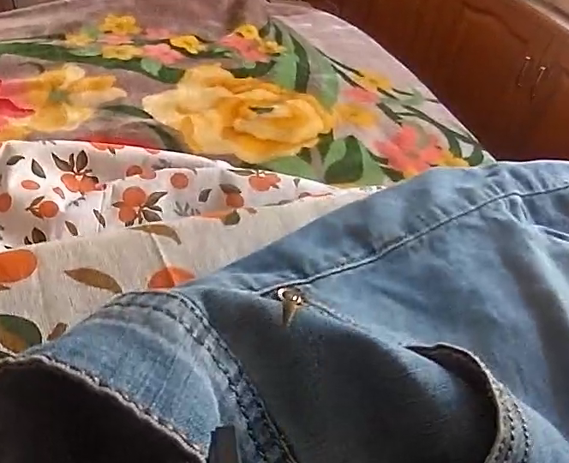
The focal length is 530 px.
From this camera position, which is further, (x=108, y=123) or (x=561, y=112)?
(x=561, y=112)

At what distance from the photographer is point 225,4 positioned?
3.769 feet

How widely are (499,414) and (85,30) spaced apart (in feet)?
3.336

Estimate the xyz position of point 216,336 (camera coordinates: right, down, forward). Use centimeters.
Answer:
(-1.8, 2.8, 14.0)

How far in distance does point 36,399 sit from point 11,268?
0.089m

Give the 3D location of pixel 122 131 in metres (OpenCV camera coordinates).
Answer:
(-0.223, -0.145, 0.709)

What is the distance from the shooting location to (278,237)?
0.230 m

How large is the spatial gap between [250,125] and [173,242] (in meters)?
0.610

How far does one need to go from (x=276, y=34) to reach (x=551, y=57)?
758 mm

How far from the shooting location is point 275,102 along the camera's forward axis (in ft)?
2.860

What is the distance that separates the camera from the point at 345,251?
213mm

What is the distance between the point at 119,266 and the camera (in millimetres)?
198

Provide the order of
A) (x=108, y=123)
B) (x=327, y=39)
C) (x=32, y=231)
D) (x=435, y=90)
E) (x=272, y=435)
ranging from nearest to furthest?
(x=272, y=435) → (x=32, y=231) → (x=108, y=123) → (x=327, y=39) → (x=435, y=90)

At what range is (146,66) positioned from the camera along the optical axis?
2.827 feet

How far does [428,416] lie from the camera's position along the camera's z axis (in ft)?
0.440

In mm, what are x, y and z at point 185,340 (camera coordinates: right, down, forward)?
(-25, 28, 131)

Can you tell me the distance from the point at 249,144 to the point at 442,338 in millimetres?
605

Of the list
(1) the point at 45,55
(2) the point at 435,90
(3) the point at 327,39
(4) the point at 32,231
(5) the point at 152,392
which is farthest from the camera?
(2) the point at 435,90

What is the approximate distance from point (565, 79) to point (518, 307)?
4.280ft

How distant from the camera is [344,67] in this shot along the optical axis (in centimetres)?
108.3

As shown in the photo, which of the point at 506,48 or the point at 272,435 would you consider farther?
the point at 506,48

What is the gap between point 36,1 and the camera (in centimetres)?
133.4

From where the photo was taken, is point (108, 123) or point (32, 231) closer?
point (32, 231)
